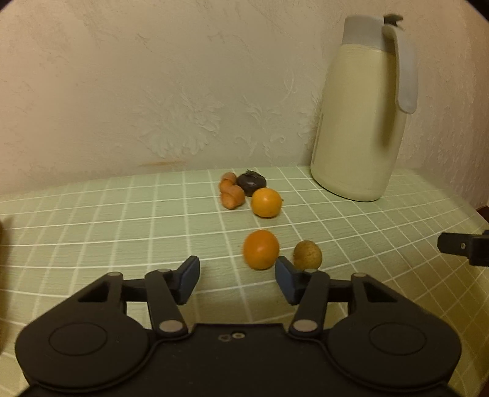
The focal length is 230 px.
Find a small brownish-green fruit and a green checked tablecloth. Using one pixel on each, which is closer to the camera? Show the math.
Small brownish-green fruit: pixel (307, 255), depth ≈ 18.1 cm
Green checked tablecloth: pixel (122, 220), depth ≈ 22.8 cm
Comparison: 18.1 < 22.8
Closer to the camera: small brownish-green fruit
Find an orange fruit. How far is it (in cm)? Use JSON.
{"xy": [260, 249], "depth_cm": 17.7}
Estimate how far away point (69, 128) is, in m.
0.27
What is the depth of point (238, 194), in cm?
26.1
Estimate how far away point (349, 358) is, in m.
0.04
